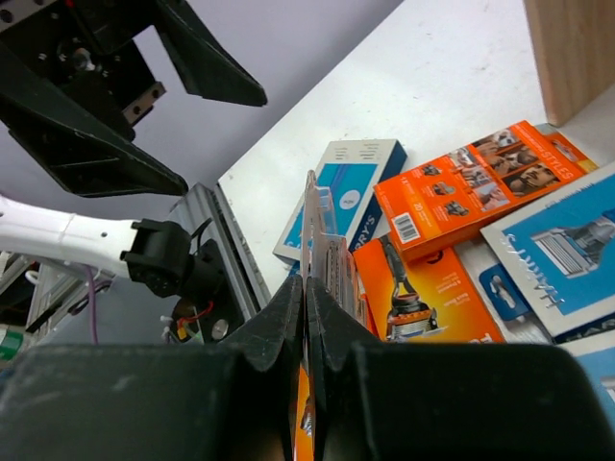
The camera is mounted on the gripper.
Operator: Measuring x from the photo's centre, increasing to the right, is the orange pack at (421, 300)'s horizontal error negative or positive?
Robot: positive
Operator: If the camera pans left, will the orange pack drift toward the middle of the frame?
Robot: no
